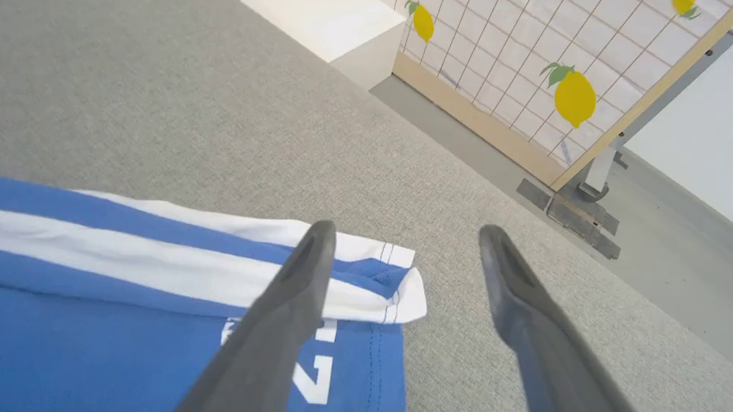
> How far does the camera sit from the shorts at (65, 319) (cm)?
16.1
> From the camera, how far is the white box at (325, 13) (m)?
0.725
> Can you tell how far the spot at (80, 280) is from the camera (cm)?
16.7
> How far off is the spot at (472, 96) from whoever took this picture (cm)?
77.7
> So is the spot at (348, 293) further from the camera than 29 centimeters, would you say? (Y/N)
N
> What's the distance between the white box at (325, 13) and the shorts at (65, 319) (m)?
0.708
